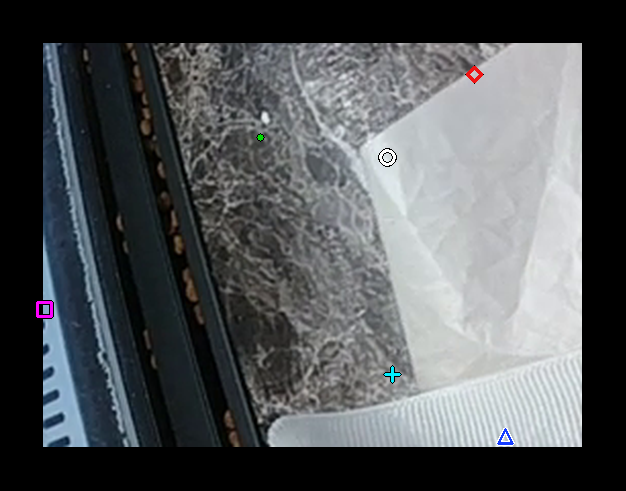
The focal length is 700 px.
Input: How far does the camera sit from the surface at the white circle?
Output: 0.105 m.
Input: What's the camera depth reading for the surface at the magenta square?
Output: 0.307 m.
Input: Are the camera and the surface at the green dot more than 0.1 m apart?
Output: Yes.
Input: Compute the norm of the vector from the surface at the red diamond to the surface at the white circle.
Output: 0.018 m.
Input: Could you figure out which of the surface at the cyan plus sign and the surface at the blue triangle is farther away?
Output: The surface at the cyan plus sign.
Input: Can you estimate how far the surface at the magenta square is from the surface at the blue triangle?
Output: 0.252 m.
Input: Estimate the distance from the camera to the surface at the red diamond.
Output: 0.101 m.
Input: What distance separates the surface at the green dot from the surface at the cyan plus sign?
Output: 0.099 m.
